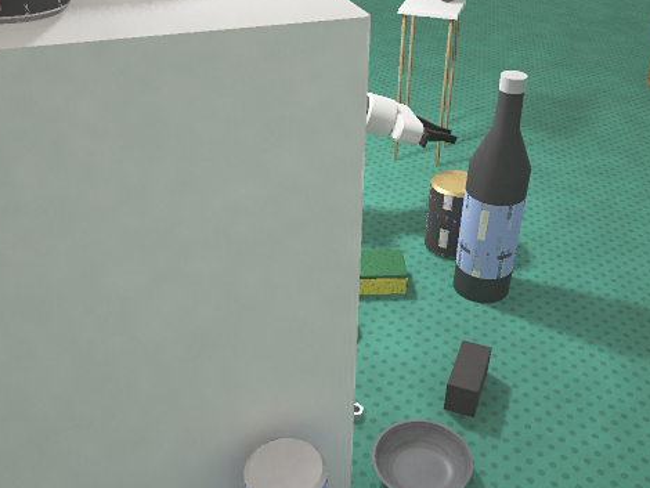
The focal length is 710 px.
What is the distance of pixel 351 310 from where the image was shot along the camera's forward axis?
55.5 centimetres

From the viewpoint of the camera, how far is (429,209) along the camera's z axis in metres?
0.998

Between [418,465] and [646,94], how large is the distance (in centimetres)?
119.2

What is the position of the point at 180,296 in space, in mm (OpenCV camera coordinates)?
(-99, 36, 490)

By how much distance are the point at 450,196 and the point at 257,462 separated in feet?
1.665

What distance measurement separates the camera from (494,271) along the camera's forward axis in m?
0.900

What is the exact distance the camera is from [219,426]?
22.45 inches

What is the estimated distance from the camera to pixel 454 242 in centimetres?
99.3

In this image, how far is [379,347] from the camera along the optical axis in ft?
2.813

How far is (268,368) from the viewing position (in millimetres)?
556

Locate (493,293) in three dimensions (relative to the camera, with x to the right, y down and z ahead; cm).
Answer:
(22.1, 6.6, 92.1)

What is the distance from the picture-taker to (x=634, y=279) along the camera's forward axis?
0.974m

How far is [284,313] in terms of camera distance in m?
0.531

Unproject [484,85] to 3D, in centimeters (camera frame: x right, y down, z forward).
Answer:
(36.3, -36.2, 158.9)
